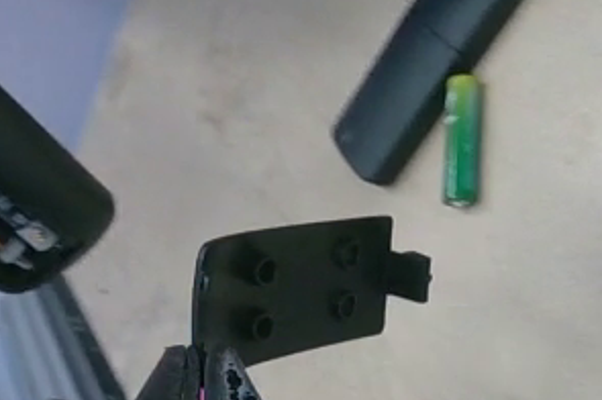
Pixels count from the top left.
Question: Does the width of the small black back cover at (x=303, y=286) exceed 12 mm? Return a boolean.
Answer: True

